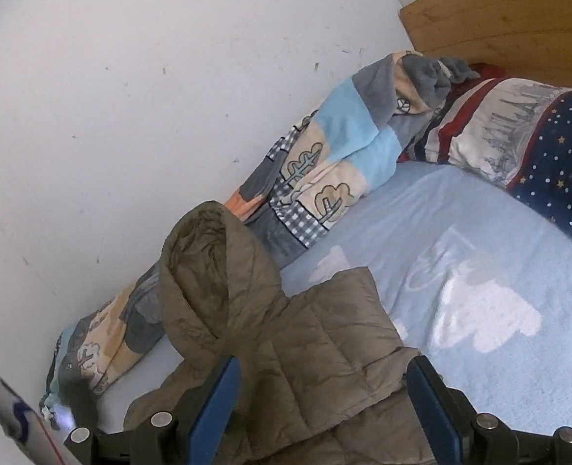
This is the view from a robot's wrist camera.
**Question:** Distance from the hooded jacket @ (328,432) to the spot at (438,137)? Measure in centimeters. Number only.
**Answer:** 62.4

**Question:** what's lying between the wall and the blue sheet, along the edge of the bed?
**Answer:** a patchwork-style cloth with anchors on it is bunched along the wall next to the sheet.

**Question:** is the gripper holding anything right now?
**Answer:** no, it doesn't look like it's gripping anything

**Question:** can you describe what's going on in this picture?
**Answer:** a brownish-olive hooded garment is laid out on a bed with a light blue sheet that has white shapes on it. a patchwork-style cloth with anchors runs along the white wall, and there's a pillow with stars and stripes near a wooden headboard. blue gripper fingers show at the bottom of the view.

